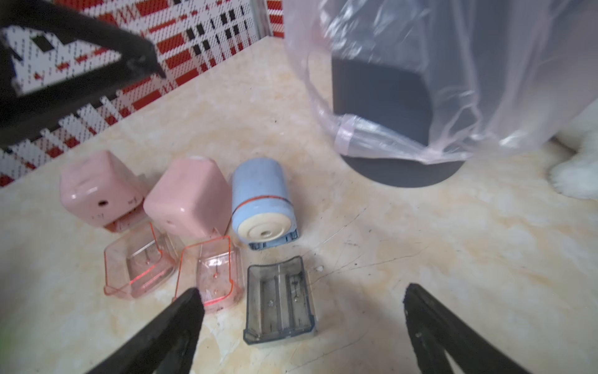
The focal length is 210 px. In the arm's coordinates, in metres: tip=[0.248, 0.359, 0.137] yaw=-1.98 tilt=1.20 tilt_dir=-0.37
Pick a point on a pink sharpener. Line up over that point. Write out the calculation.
Pink sharpener: at (187, 204)
Where the gripper would land: (316, 344)
Offset right in the picture: about -0.114 m
Offset up in the picture: about 0.092 m
Picture right, in the arm's axes = (cos(yaw), sin(yaw)) = (cos(-1.98), sin(-1.98)) = (-0.398, -0.917)
Picture up, in the arm's axes = (-sin(yaw), cos(yaw)) = (0.917, -0.398)
Move = offset right * picture right + offset up * picture up = -0.114 * (-0.398, -0.917) + 0.092 * (0.917, -0.398) = (0.130, 0.068) m
Goal = tip + move = (0.248, 0.359) + (0.130, 0.068) = (0.378, 0.427) m
Length of the move = sqrt(0.130^2 + 0.068^2) = 0.147 m
Already lined up (within 0.02 m)? 0.147 >= 0.02, so no
